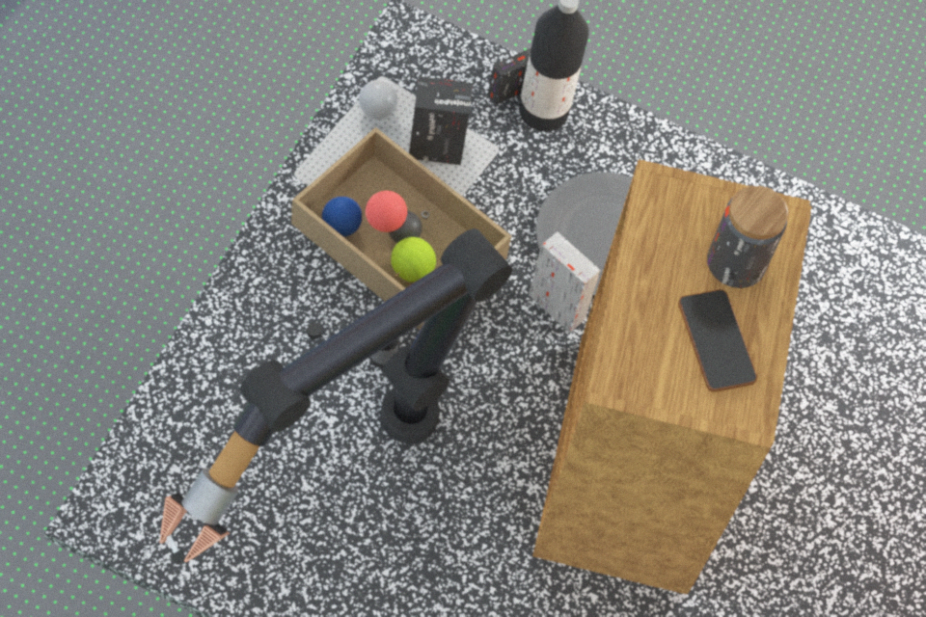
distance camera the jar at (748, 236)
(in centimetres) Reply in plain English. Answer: Roughly 245cm.
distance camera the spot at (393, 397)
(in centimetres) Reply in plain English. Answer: Roughly 300cm.
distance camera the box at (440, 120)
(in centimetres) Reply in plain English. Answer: Roughly 315cm.
